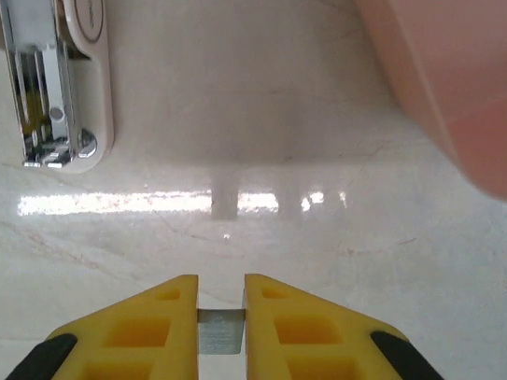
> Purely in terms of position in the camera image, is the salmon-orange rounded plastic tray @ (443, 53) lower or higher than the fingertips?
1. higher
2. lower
1
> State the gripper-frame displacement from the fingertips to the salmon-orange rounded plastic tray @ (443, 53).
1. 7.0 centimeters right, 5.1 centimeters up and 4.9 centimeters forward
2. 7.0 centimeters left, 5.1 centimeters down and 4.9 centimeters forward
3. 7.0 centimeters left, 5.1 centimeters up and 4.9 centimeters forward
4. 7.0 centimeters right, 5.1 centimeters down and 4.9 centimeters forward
1
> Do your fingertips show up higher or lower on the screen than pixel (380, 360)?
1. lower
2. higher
2
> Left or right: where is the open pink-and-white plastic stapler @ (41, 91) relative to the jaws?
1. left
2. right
1
